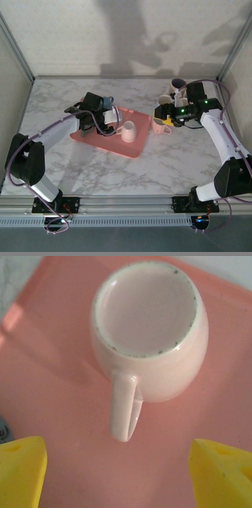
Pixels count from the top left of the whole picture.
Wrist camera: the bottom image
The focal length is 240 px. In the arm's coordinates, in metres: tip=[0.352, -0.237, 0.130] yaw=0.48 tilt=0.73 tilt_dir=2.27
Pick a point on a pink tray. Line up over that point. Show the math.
Pink tray: pixel (237, 378)
Spot straight below the gripper: (143, 435)
Error right in the image ≈ 0.079 m
Error up in the image ≈ 0.048 m
Image right, in the arm's axes = (cos(yaw), sin(yaw)) = (cos(0.48), sin(0.48)) = (0.887, 0.462)
Image up, in the arm's axes = (-sin(yaw), cos(yaw)) = (-0.462, 0.887)
Move = error right × image right + error up × image up = 0.079 × (0.887, 0.462) + 0.048 × (-0.462, 0.887) = (0.048, 0.079) m
Goal = tip + move = (0.352, -0.237) + (0.048, 0.079) = (0.400, -0.158) m
Length of the move = √(0.048² + 0.079²) = 0.092 m
Lined up to begin with (within 0.02 m)? 0.092 ≥ 0.02, so no
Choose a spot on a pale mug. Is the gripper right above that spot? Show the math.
Pale mug: pixel (148, 330)
Spot straight below the gripper: (143, 435)
Error right in the image ≈ 0.013 m
Error up in the image ≈ 0.054 m
Image right, in the arm's axes = (cos(yaw), sin(yaw)) = (cos(0.48), sin(0.48)) = (0.887, 0.462)
Image up, in the arm's axes = (-sin(yaw), cos(yaw)) = (-0.462, 0.887)
Move = error right × image right + error up × image up = 0.013 × (0.887, 0.462) + 0.054 × (-0.462, 0.887) = (-0.013, 0.054) m
Goal = tip + move = (0.352, -0.237) + (-0.013, 0.054) = (0.339, -0.183) m
Length of the move = √((-0.013)² + 0.054²) = 0.056 m
Lined up (within 0.02 m)? 0.056 ≥ 0.02, so no
